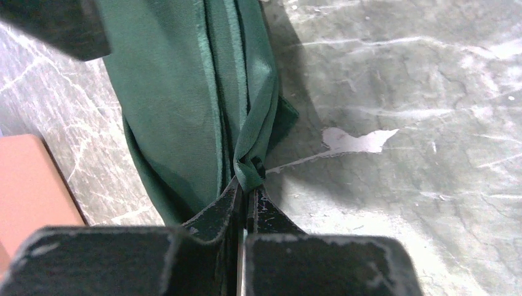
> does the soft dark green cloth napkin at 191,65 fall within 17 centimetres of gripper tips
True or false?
true
